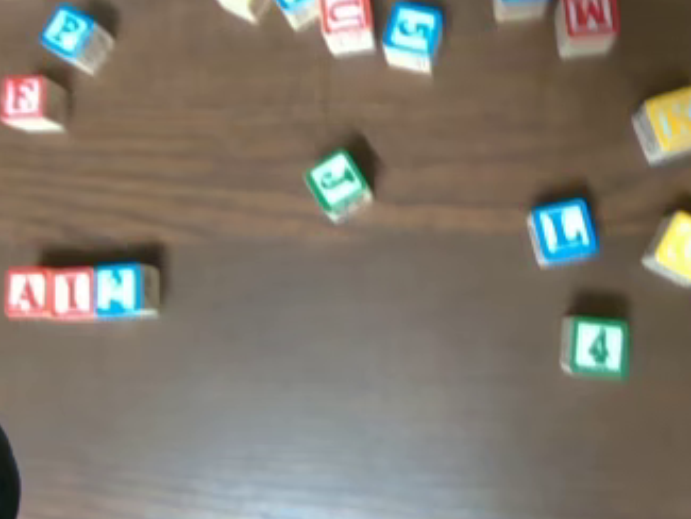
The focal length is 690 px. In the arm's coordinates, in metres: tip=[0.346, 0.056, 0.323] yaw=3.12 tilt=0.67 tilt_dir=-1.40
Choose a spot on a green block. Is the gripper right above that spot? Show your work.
Green block: at (596, 339)
Where the gripper would land: (426, 389)
Offset right in the image ≈ 0.093 m
Offset up in the image ≈ 0.028 m
Image right, in the arm's axes = (cos(yaw), sin(yaw)) = (cos(3.12), sin(3.12)) = (-1.000, 0.022)
Image up, in the arm's axes = (-sin(yaw), cos(yaw)) = (-0.022, -1.000)
Move = offset right × image right + offset up × image up = 0.093 × (-1.000, 0.022) + 0.028 × (-0.022, -1.000) = (-0.094, -0.026) m
Goal = tip + move = (0.346, 0.056) + (-0.094, -0.026) = (0.252, 0.030) m
Distance to move = √((-0.094)² + (-0.026)²) = 0.098 m
Lined up (within 0.02 m)? 0.098 ≥ 0.02, so no
